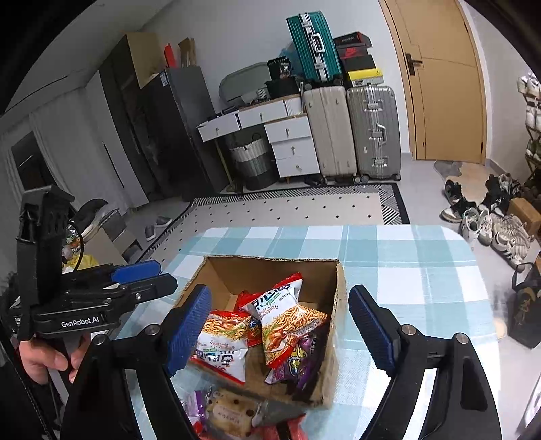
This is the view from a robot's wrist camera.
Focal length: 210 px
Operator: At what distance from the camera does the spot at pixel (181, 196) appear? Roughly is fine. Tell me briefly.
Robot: 2.2 m, roughly.
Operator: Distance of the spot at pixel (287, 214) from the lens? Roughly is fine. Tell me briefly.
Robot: Depth: 1.4 m.
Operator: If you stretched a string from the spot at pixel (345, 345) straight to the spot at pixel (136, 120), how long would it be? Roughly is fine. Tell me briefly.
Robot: About 2.7 m.
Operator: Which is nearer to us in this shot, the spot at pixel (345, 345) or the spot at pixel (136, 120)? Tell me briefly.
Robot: Should be the spot at pixel (345, 345).
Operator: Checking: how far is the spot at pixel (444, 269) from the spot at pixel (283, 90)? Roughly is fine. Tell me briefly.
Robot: approx 1.5 m
